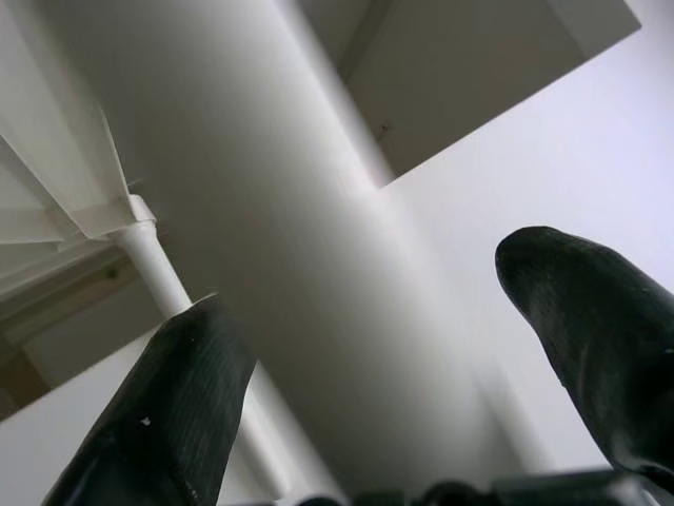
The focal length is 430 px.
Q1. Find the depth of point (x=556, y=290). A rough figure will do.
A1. approximately 8 cm

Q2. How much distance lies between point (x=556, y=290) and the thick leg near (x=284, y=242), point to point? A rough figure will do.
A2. approximately 5 cm

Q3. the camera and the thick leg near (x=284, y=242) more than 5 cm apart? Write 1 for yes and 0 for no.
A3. 1

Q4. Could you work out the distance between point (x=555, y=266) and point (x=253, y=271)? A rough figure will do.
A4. approximately 5 cm

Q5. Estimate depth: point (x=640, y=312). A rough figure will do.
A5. approximately 7 cm

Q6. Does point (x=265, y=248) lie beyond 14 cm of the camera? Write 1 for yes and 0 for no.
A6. 0

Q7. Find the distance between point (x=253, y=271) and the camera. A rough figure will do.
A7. approximately 7 cm

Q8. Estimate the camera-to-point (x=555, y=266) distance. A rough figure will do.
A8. approximately 8 cm

